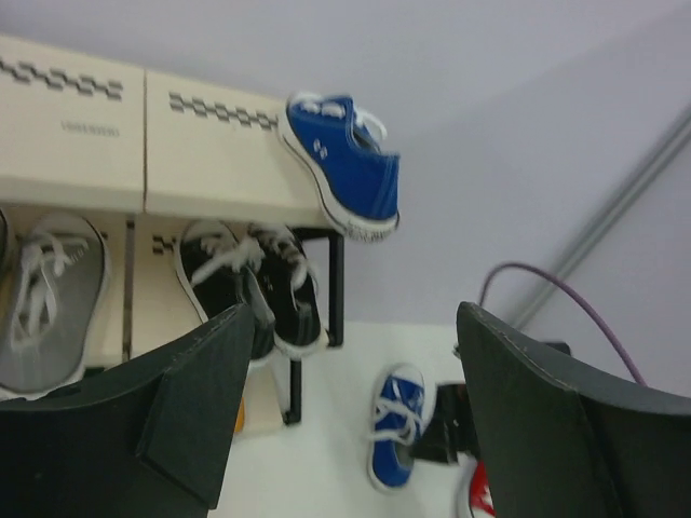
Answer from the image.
### A hand reaching in from which edge of the photo is more likely to knock the black shoe at (217, 277), left or right?
left

### Is it untrue that the blue shoe at (332, 135) is not left of the black shoe at (217, 277)?
no

### If I crop a thin strip at a time from the left side, which of the blue shoe at (332, 135) or the grey shoe at (63, 263) stays in the picture longer?
the blue shoe

